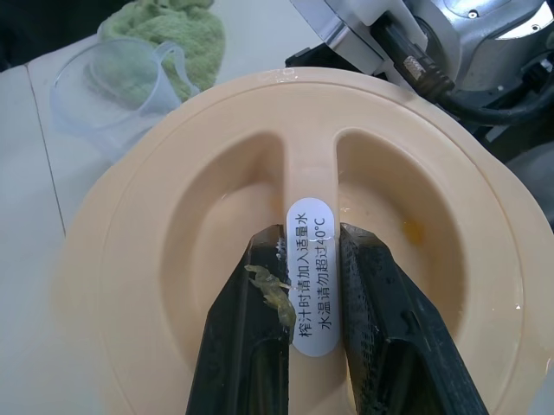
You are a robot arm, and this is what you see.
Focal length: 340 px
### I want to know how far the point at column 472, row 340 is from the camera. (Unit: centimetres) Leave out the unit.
9.3

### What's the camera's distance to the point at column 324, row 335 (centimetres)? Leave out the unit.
8.7

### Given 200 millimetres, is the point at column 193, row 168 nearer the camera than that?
Yes.

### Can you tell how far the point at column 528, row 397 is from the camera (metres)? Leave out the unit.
0.088

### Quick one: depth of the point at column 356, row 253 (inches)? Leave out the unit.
3.1

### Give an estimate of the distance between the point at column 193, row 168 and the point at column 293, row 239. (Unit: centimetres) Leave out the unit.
4.5

